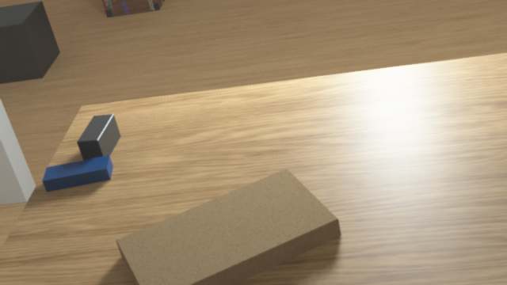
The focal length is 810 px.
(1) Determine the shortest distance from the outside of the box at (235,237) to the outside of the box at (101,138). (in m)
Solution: Around 0.203 m.
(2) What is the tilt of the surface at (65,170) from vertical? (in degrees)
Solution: Around 90 degrees.
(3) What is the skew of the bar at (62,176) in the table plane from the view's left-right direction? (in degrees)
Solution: Around 3 degrees.
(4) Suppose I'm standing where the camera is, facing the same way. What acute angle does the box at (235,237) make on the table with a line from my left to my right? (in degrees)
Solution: Around 24 degrees.
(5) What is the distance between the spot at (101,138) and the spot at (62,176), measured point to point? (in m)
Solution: Around 0.071 m.
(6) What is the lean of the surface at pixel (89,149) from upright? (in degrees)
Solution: Around 0 degrees.
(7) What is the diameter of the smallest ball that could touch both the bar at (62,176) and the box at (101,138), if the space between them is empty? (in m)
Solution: Around 0.010 m.
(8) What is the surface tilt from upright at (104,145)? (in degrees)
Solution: Around 1 degree.
